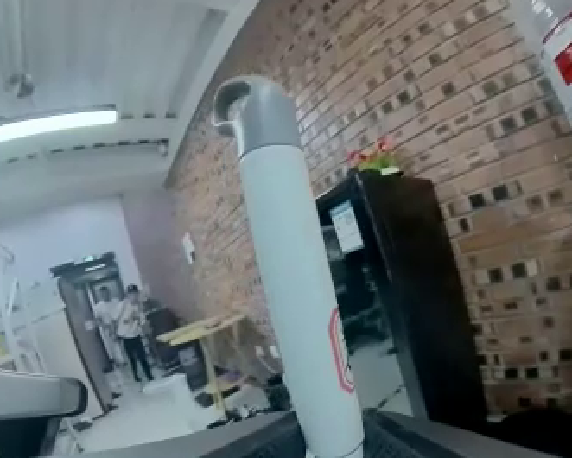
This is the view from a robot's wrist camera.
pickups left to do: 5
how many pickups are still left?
there are 5 pickups left.
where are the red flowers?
they're on top of the tall black cabinet.
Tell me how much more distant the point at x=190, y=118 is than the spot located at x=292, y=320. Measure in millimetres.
2346 mm
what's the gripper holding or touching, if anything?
a pale tube with a grey end
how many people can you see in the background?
there are two people by the doorway.
